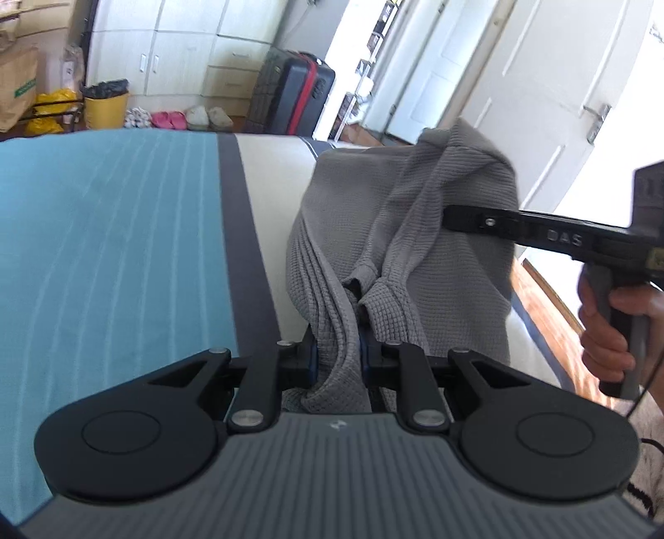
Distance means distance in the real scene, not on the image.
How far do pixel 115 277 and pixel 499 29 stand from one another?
2.20 meters

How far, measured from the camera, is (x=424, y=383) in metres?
0.07

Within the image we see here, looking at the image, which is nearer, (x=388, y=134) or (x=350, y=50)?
(x=350, y=50)

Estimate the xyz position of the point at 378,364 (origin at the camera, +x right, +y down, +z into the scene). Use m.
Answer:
(0.013, 0.032, 0.093)

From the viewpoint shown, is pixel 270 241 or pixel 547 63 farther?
pixel 547 63

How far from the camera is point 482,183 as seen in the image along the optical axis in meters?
0.17

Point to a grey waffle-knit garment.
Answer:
(398, 231)

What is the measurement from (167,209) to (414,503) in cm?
29.8

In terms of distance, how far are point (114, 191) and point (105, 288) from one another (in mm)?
134

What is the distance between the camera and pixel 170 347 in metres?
0.17

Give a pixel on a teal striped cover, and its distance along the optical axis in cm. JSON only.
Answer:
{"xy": [103, 231], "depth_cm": 21.6}

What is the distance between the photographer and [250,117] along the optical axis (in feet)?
3.92

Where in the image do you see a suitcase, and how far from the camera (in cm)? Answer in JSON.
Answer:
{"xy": [299, 95], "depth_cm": 98.1}

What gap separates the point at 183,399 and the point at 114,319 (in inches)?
6.03

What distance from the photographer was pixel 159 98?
1313mm

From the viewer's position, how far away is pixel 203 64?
1.32m

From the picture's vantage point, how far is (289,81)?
36.72 inches

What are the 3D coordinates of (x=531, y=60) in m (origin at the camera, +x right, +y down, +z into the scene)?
(1.063, -1.108, 1.180)

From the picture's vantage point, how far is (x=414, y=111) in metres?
2.69

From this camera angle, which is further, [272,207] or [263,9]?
[263,9]
